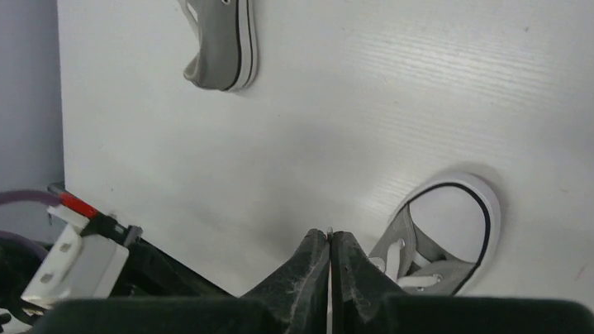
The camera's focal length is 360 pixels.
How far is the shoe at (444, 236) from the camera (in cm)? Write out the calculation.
Real span ≈ 8.1 cm
Endpoints: (404, 201), (478, 266)
Span in pixels = √((478 − 404)² + (266 − 201)²) = 98 px
Depth = focal length × real span ÷ span in pixels = 360 × 8.1 ÷ 98 = 29.8 cm
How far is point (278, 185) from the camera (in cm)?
41.6
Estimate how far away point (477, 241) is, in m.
0.286
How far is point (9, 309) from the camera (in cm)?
25.6
